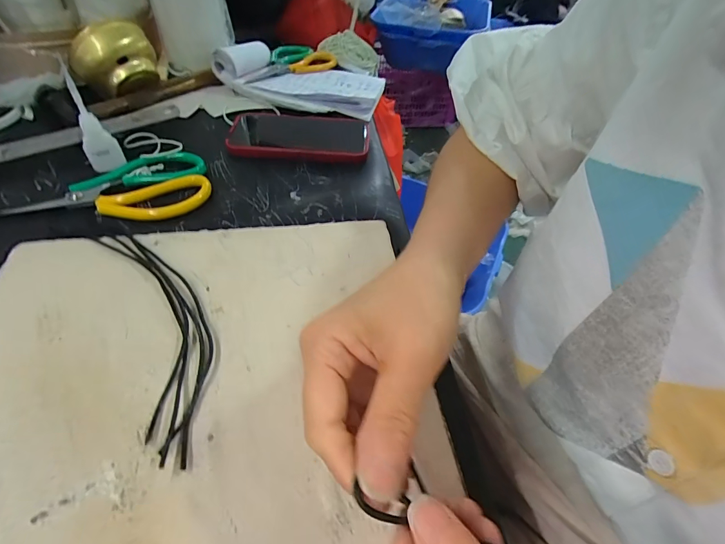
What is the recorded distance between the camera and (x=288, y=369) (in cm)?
24.4

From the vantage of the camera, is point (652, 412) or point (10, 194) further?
point (10, 194)

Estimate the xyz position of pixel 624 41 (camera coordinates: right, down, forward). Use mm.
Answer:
(144, -127, 209)

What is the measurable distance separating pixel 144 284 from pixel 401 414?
228mm

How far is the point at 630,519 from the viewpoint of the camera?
0.212m

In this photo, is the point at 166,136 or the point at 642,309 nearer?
the point at 642,309

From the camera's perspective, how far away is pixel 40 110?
1.545 feet

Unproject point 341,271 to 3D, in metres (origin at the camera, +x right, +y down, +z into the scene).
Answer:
(-0.017, -0.001, 0.308)

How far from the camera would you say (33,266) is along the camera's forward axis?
289 millimetres

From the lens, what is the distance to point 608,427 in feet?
0.736

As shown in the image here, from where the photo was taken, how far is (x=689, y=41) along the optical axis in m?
0.173

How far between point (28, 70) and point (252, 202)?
1.104 ft

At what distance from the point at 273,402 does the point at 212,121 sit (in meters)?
0.405

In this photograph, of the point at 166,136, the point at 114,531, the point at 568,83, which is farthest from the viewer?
the point at 166,136

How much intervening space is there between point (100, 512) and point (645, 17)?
1.236 feet

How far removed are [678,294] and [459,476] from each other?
148 millimetres

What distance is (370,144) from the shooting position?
18.55 inches

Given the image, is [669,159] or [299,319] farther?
[299,319]

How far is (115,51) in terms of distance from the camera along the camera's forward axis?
451 millimetres

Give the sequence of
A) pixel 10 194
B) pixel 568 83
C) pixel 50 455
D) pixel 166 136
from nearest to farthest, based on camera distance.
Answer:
pixel 50 455 < pixel 568 83 < pixel 10 194 < pixel 166 136

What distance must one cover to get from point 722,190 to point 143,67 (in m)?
0.568

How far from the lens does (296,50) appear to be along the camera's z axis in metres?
0.642

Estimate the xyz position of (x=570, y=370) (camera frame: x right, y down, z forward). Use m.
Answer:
(0.130, 0.061, 0.237)
